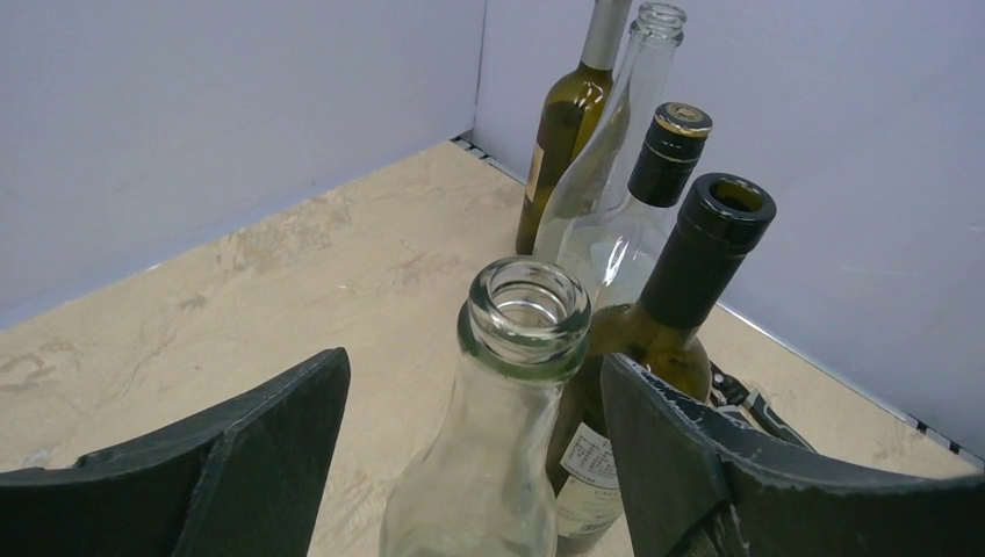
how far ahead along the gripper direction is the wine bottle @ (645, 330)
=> Something like 0.047 m.
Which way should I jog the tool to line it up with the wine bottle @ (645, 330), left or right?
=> The answer is right.
